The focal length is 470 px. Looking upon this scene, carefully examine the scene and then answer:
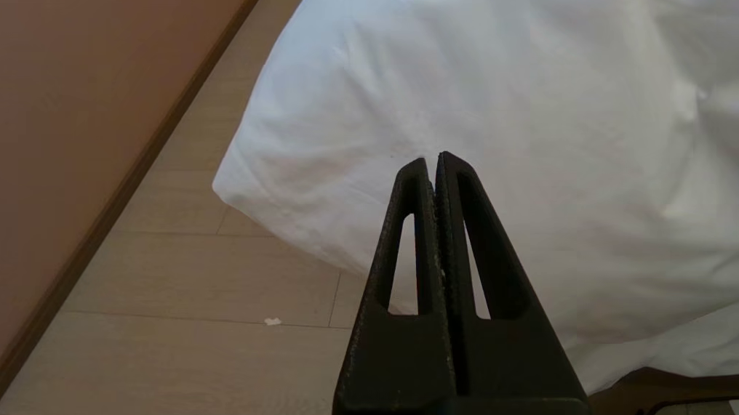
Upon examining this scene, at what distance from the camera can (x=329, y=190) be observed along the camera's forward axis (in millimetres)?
350

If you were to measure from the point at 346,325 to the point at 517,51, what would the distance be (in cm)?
67.5

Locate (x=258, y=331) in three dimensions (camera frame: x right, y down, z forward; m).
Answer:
(-0.197, 0.220, 0.865)

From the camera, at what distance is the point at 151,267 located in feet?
3.290

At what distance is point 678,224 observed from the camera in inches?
10.15

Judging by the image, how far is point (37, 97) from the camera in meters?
0.932

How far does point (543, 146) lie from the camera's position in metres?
0.257

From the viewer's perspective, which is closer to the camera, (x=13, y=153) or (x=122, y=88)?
(x=13, y=153)

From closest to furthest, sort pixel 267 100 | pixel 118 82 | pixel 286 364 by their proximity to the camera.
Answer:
pixel 267 100
pixel 286 364
pixel 118 82

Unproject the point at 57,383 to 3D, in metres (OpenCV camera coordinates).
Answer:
(-0.552, 0.311, 0.872)

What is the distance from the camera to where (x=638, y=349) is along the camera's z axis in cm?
38.5

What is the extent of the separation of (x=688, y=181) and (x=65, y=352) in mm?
1030

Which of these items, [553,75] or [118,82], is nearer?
[553,75]

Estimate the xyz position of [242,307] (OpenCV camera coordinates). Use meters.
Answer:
(-0.235, 0.185, 0.902)

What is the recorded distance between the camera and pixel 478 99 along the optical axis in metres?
0.267

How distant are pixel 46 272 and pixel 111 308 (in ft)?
0.495

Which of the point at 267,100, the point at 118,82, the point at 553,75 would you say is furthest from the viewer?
the point at 118,82

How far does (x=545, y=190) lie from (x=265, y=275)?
2.458 feet

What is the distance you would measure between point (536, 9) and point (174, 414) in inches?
32.26

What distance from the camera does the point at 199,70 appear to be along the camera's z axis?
144.3cm

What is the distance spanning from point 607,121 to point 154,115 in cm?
124.4

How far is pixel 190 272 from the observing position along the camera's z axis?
3.194ft

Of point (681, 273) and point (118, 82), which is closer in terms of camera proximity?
point (681, 273)
